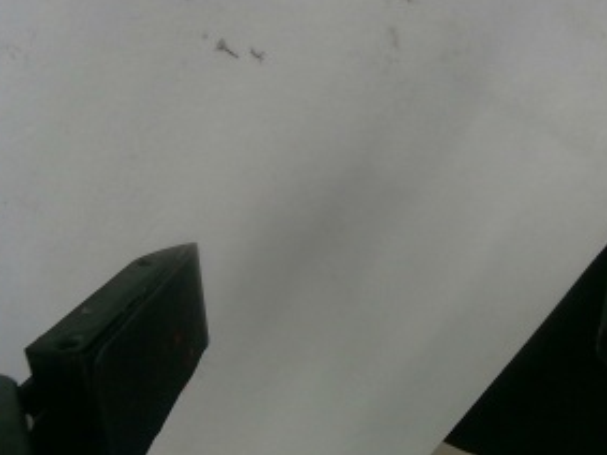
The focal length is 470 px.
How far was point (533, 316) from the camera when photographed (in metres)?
0.22

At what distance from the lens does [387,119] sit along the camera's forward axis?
0.613 feet

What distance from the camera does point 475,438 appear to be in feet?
1.33

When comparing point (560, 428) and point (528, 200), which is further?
point (560, 428)

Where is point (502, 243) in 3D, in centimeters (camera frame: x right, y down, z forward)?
(9.3, 0.7, 20.8)

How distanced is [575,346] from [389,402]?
195mm

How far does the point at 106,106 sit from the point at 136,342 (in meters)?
0.13

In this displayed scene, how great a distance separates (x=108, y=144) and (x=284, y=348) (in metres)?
0.11

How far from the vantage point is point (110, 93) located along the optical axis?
17.7 centimetres

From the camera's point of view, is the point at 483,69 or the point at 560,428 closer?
the point at 483,69

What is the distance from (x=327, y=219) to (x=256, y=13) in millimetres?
83

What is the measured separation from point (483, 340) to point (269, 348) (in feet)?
0.35

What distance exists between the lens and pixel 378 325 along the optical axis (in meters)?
0.22

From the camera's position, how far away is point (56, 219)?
0.19m

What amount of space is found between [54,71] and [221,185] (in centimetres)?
6.8

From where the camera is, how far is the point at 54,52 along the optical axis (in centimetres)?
17.1

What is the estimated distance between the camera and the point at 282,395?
0.23m

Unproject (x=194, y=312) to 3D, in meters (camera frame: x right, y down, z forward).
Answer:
(-0.021, 0.017, 0.094)

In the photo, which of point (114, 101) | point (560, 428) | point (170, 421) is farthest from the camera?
point (560, 428)

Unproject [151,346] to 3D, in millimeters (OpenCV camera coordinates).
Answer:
(-24, 19, 76)

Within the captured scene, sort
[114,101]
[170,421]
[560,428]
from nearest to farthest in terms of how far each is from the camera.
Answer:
[114,101] → [170,421] → [560,428]

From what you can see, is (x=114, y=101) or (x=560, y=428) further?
(x=560, y=428)

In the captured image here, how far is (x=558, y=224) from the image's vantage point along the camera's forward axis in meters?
0.21
